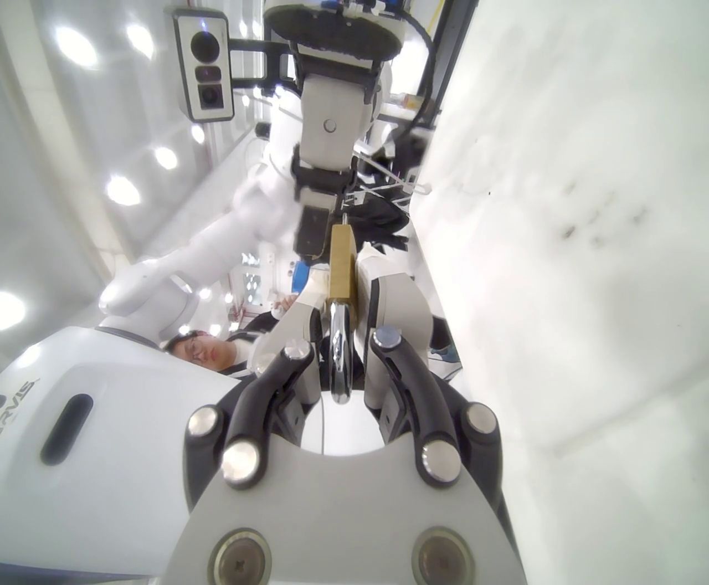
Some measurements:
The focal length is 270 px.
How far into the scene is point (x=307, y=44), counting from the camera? 121 mm
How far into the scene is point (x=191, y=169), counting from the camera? 4357 mm
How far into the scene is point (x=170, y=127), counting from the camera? 3785 mm
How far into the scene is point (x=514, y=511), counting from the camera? 193 mm
